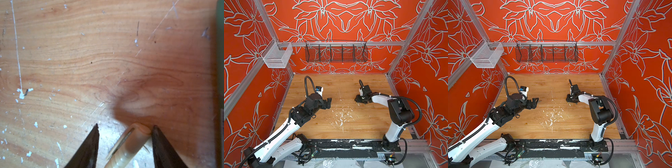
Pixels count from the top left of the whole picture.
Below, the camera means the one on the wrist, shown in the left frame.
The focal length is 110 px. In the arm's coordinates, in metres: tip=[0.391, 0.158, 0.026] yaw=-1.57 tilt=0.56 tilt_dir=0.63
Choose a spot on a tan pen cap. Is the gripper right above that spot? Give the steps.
Tan pen cap: at (128, 146)
Going straight down, the gripper lands at: (129, 128)
Error right in the picture: about 0.002 m
Error up in the picture: about -0.011 m
Picture right, in the arm's axes = (cos(yaw), sin(yaw)) = (cos(-1.57), sin(-1.57)) = (0.001, -1.000)
Picture up, in the arm's axes = (-sin(yaw), cos(yaw)) = (1.000, 0.001)
Move = error right * picture right + error up * picture up = 0.002 * (0.001, -1.000) + (-0.011) * (1.000, 0.001) = (-0.011, -0.002) m
New position = tip + move = (0.391, 0.158) + (-0.011, -0.002) = (0.380, 0.156) m
Length of the move = sqrt((-0.011)^2 + (-0.002)^2) = 0.011 m
Lined up (within 0.02 m)? 0.011 < 0.02, so yes
